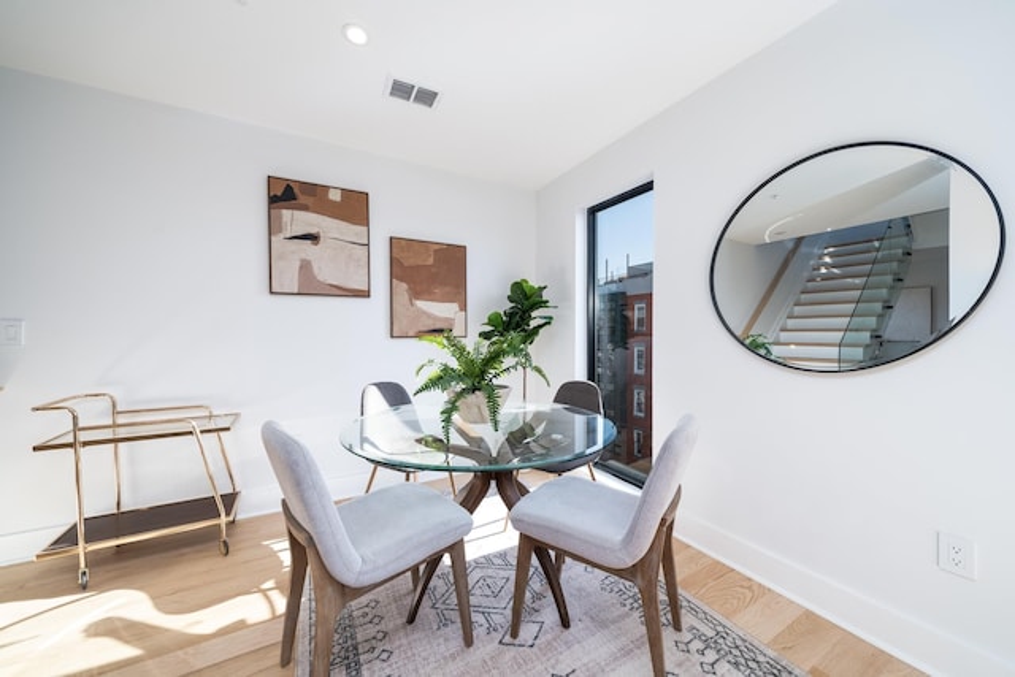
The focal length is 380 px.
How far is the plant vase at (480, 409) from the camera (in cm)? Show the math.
Opposite edges: (457, 402), (505, 402)
Actual size: about 23.2 cm
Apparent size = 505 - 457 = 48 px
Depth = focal length * actual size / apparent size = 380 * 23.2 / 48 = 183.7 cm
